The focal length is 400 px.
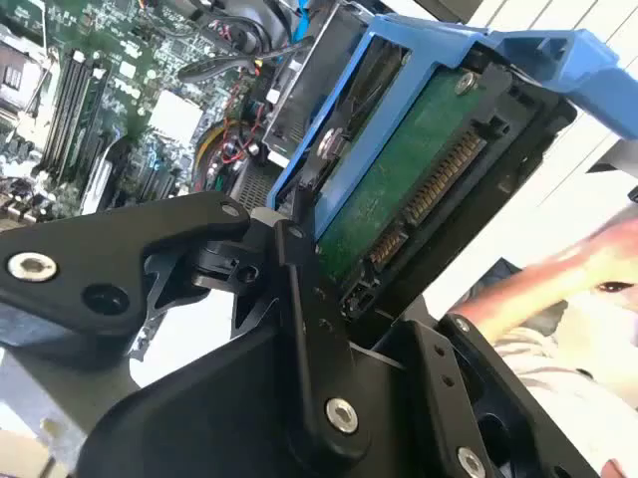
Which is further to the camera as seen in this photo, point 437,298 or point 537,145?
point 437,298

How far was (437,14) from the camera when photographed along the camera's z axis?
9.57 inches

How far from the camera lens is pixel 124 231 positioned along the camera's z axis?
0.263 feet

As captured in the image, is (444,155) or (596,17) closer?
(444,155)

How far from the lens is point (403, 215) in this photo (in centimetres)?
10.8

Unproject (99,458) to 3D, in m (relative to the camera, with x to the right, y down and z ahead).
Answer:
(-0.028, 0.028, 0.050)

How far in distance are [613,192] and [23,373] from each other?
2.328 ft

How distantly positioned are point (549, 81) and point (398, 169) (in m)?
0.043

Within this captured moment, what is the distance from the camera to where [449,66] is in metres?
0.107

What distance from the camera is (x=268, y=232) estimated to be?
0.116m

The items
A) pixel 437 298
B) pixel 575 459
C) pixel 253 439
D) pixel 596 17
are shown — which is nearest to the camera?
pixel 253 439

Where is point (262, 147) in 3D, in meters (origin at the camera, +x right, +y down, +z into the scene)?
(-0.058, -0.095, 0.419)

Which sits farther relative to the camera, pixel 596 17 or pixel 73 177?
pixel 73 177

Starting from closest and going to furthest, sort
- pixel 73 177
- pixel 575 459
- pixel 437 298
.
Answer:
pixel 575 459
pixel 73 177
pixel 437 298

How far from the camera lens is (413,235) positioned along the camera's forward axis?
106 mm

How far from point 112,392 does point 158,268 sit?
0.037m

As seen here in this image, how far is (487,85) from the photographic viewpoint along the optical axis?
9.3 centimetres

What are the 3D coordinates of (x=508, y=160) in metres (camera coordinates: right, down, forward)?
(0.044, -0.018, 0.091)

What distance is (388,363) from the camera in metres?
0.094

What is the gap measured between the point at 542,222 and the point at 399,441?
533 mm

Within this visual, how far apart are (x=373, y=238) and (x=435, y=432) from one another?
2.17 inches

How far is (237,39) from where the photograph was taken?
15.28 inches

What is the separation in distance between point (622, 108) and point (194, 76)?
0.751 feet
